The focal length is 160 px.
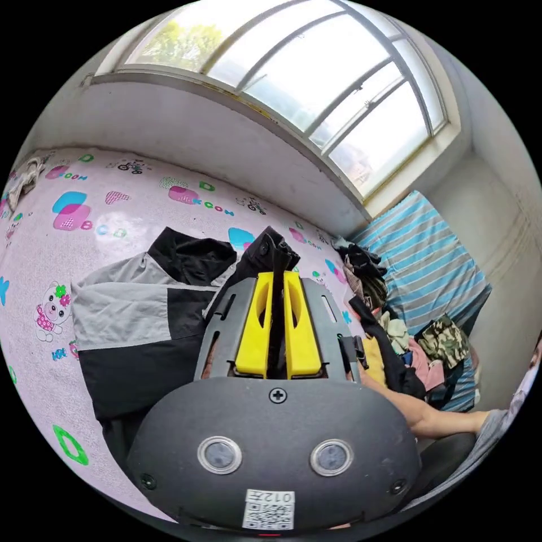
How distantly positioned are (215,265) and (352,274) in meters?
0.983

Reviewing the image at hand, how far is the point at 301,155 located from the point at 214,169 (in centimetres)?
52.6

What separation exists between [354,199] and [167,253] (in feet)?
4.646

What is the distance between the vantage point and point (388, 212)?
1.285 meters

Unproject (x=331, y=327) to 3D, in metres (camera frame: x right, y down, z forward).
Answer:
(0.031, 0.028, 0.077)

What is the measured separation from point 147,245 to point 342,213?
57.09 inches

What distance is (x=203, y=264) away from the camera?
417 mm

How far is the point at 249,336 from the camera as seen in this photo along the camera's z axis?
7.3 centimetres

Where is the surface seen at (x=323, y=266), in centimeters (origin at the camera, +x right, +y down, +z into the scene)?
(31.6, -4.9, 96.1)

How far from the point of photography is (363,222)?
148.0 centimetres

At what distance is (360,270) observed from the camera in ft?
3.386

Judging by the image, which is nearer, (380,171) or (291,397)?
(291,397)

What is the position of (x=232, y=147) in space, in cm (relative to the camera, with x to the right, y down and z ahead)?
(-21.8, -67.7, 67.3)

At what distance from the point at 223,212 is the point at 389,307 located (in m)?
1.425

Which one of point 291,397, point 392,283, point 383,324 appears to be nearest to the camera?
point 291,397

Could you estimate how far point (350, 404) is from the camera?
0.041 m

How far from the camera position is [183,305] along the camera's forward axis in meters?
0.309

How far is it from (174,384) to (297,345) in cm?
27.5

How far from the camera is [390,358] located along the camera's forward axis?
2.118ft

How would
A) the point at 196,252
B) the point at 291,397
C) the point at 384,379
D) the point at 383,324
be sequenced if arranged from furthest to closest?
the point at 383,324, the point at 384,379, the point at 196,252, the point at 291,397

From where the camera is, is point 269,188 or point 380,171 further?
point 380,171

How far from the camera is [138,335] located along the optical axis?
0.209m
